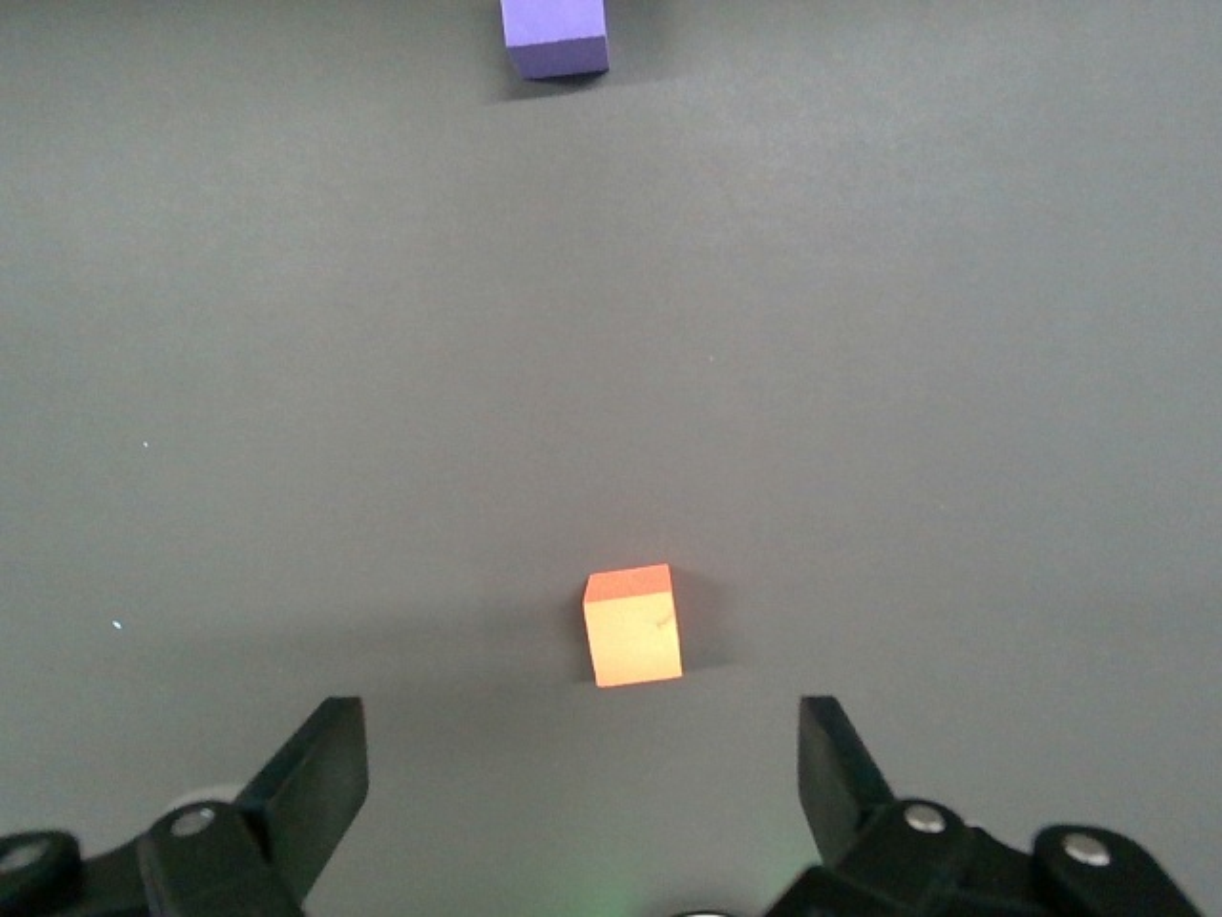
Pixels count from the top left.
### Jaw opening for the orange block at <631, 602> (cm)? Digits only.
5.9

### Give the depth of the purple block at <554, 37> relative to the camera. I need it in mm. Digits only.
445

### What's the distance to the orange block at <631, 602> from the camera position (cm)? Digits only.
50.2

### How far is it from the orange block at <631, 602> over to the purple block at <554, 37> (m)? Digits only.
0.361

